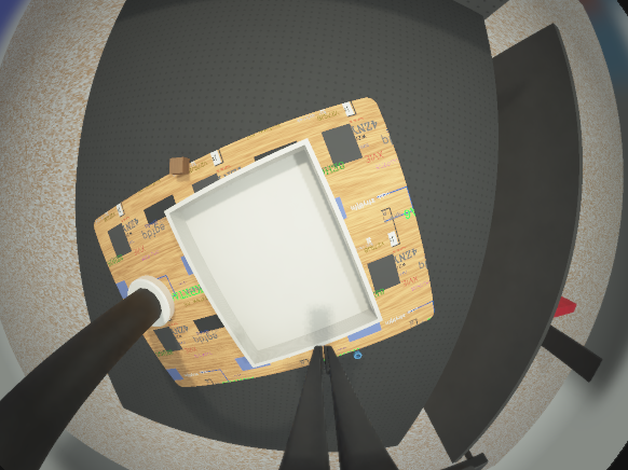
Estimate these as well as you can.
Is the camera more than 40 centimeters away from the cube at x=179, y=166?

nope

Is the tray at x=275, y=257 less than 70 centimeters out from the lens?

yep

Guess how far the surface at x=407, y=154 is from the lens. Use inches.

~12.6 inches

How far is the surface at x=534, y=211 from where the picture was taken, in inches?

~14.1 inches

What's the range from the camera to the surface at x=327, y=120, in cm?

~30.4 centimeters

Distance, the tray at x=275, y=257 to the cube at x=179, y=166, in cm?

~18.6 centimeters

